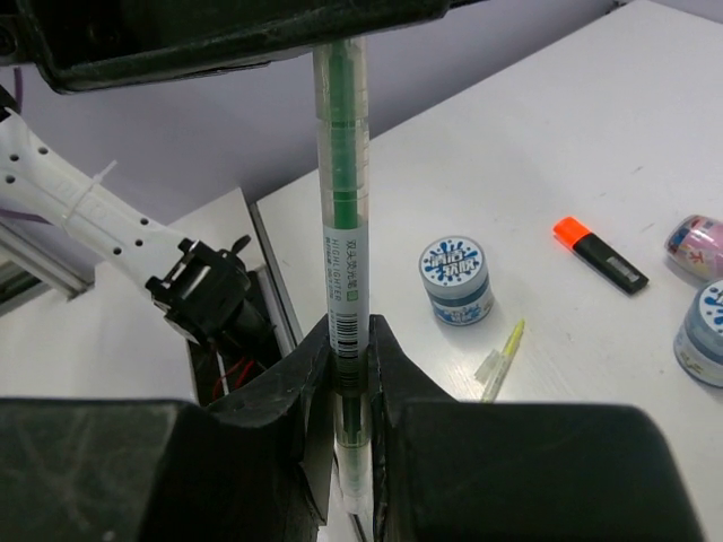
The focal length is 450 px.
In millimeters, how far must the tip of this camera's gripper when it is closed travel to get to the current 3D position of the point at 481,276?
284

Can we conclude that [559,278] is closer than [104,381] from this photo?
Yes

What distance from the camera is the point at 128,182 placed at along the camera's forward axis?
2.116 ft

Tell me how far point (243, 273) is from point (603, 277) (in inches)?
14.07

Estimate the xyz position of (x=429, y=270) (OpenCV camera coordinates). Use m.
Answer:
(0.056, 0.003, 0.423)

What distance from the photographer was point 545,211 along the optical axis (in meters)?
0.51

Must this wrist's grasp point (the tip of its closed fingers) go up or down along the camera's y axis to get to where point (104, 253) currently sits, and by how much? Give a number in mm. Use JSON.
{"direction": "up", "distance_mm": 32}

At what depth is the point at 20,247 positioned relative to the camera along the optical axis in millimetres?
622

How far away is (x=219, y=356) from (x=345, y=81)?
491mm

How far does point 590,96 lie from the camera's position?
59.9cm

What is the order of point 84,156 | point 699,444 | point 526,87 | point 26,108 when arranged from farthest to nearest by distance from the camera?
point 526,87, point 84,156, point 26,108, point 699,444

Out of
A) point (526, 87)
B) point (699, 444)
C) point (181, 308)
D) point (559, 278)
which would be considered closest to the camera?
point (699, 444)

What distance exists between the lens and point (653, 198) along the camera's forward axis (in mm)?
474

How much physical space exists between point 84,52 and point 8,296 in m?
0.89

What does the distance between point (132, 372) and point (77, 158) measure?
30.0cm

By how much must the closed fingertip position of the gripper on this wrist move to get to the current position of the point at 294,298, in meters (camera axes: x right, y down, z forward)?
(-0.089, 0.019, 0.399)

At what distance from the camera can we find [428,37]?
2.214 ft

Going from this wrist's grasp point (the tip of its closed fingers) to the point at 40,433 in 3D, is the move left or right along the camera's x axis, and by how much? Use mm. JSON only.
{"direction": "left", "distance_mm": 19}

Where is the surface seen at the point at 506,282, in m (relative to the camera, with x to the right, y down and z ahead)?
(0.143, 0.016, 0.468)

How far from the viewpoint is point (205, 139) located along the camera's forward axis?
2.122ft

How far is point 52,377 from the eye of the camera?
59.5 centimetres

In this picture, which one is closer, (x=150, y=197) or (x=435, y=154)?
(x=435, y=154)

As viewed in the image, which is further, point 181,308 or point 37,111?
point 37,111

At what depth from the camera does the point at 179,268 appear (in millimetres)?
411

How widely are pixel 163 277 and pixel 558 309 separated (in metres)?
0.38

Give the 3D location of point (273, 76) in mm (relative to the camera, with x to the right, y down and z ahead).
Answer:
(-138, -272, 625)

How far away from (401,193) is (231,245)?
25.3cm
